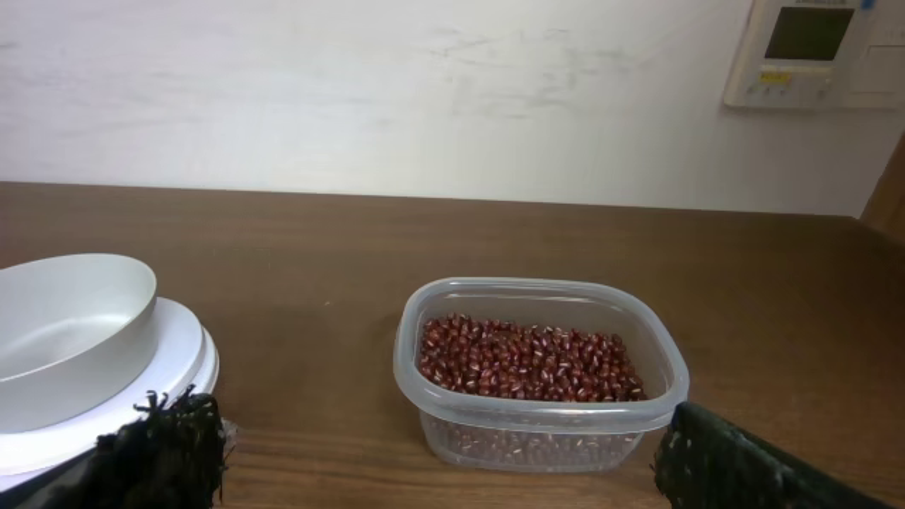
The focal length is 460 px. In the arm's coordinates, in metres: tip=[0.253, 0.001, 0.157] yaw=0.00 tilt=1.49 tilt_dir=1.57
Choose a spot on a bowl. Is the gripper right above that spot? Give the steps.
Bowl: pixel (77, 299)
Spot straight below the gripper: below the picture
Offset right in the picture ≈ -0.248 m
Offset up in the picture ≈ 0.185 m
Picture right, in the arm's axes = (cos(yaw), sin(yaw)) = (cos(0.00), sin(0.00)) = (1.000, 0.000)
Picture up, in the arm's axes = (-sin(yaw), cos(yaw)) = (0.000, 1.000)
Move = offset right * picture right + offset up * picture up = -0.248 * (1.000, 0.000) + 0.185 * (0.000, 1.000) = (-0.248, 0.185) m
New position = tip + move = (0.253, 0.001) + (-0.248, 0.185) = (0.005, 0.186) m
Distance to move = sqrt((-0.248)^2 + 0.185^2) = 0.309 m
Lined up (within 0.02 m)? 0.309 >= 0.02, so no
